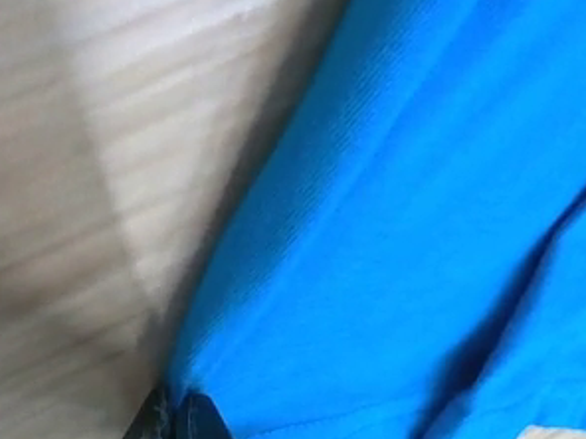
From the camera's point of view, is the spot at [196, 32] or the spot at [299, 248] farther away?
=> The spot at [299, 248] is more distant.
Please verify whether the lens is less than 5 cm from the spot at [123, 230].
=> no
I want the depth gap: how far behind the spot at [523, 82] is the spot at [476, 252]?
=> The gap is 2.8 cm.
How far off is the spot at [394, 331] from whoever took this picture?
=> 16.6 cm.
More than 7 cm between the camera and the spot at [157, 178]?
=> yes
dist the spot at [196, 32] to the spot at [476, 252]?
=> Close to 8.6 cm.
